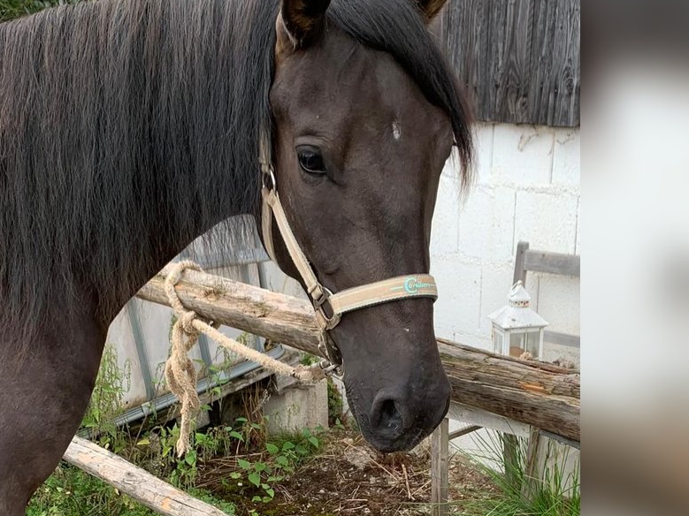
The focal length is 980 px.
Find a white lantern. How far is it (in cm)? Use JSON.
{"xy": [517, 326], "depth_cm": 356.5}
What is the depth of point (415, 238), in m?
2.072
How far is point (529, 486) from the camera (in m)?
3.547
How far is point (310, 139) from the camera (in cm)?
208.2
